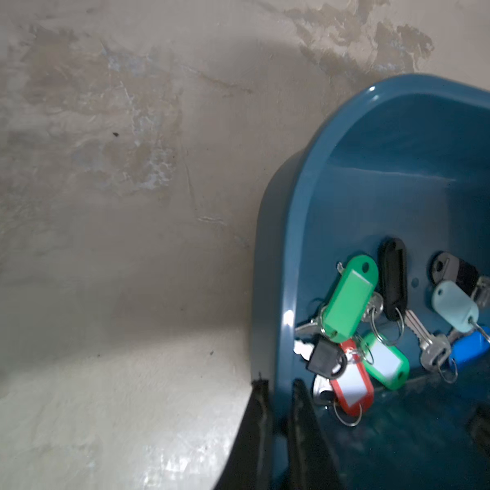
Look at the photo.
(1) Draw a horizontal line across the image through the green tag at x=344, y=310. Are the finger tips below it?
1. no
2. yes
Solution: 2
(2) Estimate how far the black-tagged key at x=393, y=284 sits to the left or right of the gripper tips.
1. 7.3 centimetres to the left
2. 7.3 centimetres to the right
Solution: 2
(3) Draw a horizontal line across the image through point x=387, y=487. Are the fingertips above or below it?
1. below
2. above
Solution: 2
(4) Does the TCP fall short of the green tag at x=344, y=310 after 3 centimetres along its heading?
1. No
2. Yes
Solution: 2
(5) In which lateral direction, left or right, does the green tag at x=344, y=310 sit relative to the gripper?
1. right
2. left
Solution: 1
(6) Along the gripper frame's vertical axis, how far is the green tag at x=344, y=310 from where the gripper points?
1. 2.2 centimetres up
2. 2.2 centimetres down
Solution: 2
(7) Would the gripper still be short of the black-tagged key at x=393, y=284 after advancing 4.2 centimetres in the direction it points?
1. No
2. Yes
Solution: 2
